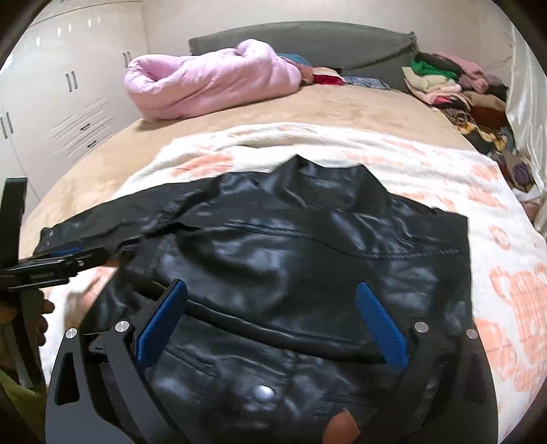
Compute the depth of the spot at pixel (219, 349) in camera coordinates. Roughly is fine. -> approximately 0.17m
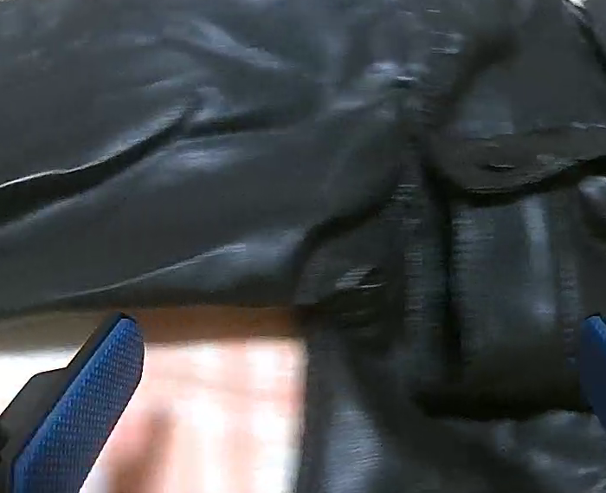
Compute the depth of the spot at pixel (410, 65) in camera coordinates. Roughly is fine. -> approximately 0.21m
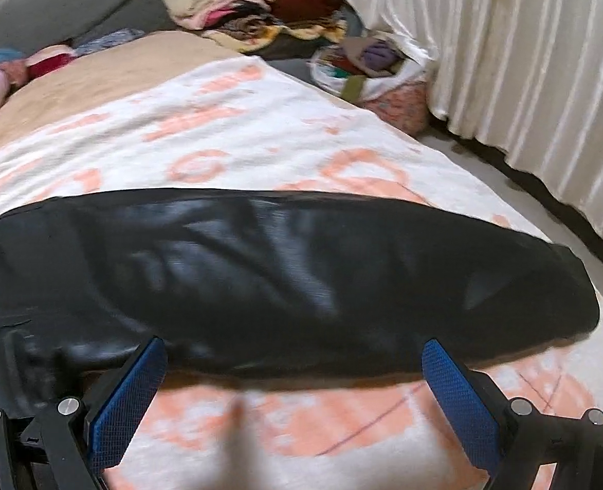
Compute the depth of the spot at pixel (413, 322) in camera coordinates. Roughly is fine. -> approximately 0.17m
